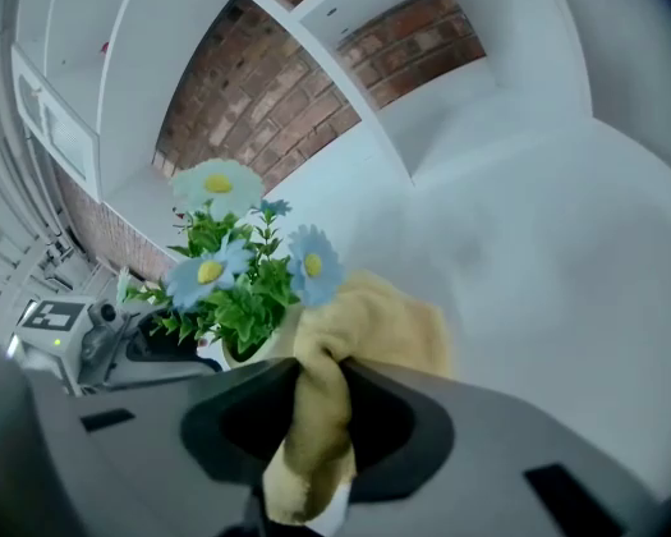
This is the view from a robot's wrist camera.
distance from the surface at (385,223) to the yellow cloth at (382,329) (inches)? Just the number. 6.9
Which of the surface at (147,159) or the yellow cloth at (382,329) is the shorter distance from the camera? yellow cloth at (382,329)
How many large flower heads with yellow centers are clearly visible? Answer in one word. Three
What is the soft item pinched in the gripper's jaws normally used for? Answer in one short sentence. It is normally used for wiping and cleaning surfaces.
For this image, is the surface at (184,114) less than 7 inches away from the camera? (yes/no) No
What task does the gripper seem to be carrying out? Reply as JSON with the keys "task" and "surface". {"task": "wiping with a cloth", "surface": "white shelf"}
